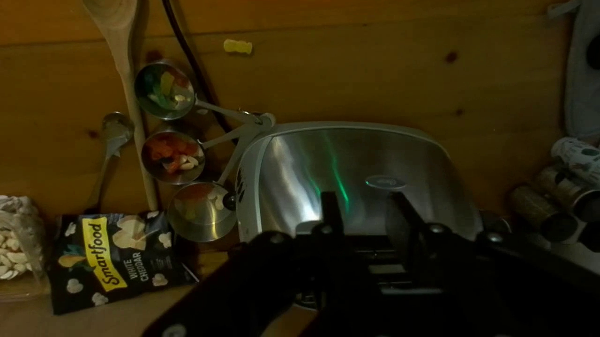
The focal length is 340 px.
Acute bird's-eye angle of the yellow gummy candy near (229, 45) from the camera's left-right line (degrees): 7
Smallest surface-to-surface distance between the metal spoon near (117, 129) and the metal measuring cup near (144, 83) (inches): 0.9
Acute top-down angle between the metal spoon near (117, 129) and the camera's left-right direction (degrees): 63
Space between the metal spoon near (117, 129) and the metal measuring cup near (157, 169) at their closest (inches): 0.6
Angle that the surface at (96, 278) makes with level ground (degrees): 16
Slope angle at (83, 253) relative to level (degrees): 38
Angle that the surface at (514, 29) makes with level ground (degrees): 0
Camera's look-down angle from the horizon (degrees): 59
